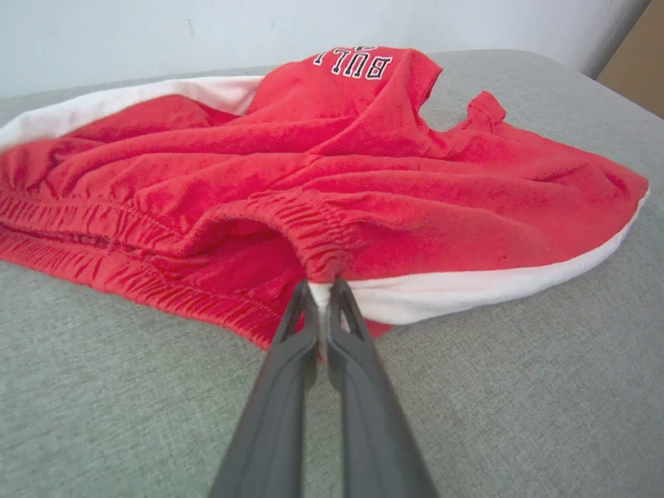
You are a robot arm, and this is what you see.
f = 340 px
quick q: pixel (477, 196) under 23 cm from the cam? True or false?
True.
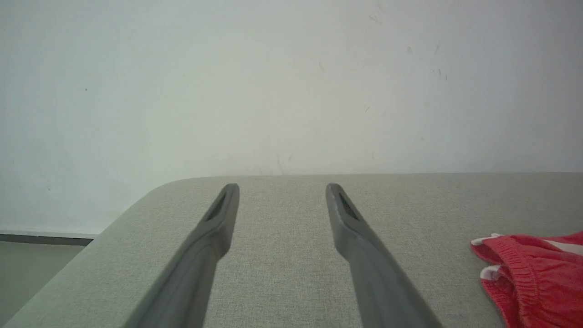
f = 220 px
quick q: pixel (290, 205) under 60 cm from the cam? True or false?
True.
